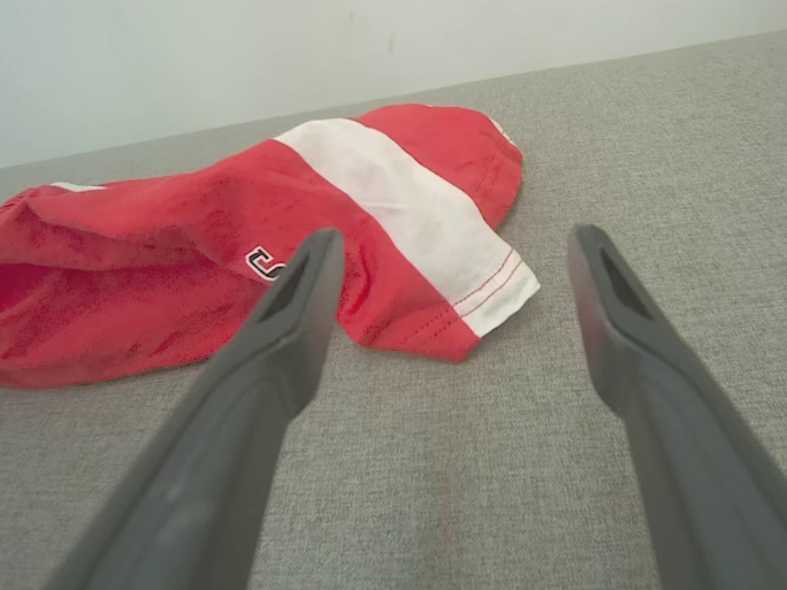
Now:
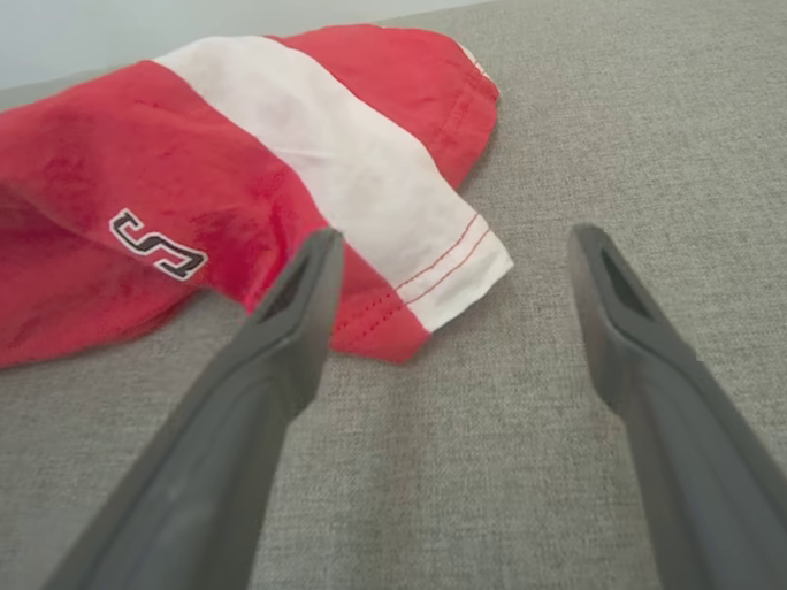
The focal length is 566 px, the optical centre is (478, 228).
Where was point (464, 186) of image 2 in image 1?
[500, 230]
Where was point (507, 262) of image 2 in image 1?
[536, 285]
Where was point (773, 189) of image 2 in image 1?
[741, 229]
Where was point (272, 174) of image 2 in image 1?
[359, 221]
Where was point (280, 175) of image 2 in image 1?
[364, 222]
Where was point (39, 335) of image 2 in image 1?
[177, 345]
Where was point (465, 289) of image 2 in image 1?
[505, 305]
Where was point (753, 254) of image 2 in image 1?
[723, 279]
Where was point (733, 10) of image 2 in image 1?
[715, 84]
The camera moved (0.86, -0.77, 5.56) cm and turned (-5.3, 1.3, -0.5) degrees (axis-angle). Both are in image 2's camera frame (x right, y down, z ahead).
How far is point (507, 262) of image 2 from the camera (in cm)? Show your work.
Match in image 1: (536, 285)
Lens distortion: small
Without the rotation = (536, 285) rotated by (5.3, -1.3, 0.5) degrees = (523, 233)
Parallax in y = 233 - 262 = -29 px
Pixels from centre = 233 - 228 = 5 px
Depth = (focal length * move down - pixels from centre * move ahead) / parallax = (566 * (-0.77) - 5 * 5.56) / (-29) = (-435.82 - 27.8) / (-29) = -463.62 / (-29) = 16.0 cm
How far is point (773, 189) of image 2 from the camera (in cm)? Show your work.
Match in image 1: (741, 229)
Lens distortion: small
Without the rotation = (741, 229) rotated by (5.3, -1.3, 0.5) degrees = (727, 179)
Parallax in x = 727 - 773 = -46 px
Pixels from centre = 727 - 478 = 249 px
Depth = (focal length * move right - pixels from centre * move ahead) / parallax = (566 * 0.86 - 249 * 5.56) / (-46) = (486.76 - 1384.44) / (-46) = -897.68 / (-46) = 19.5 cm
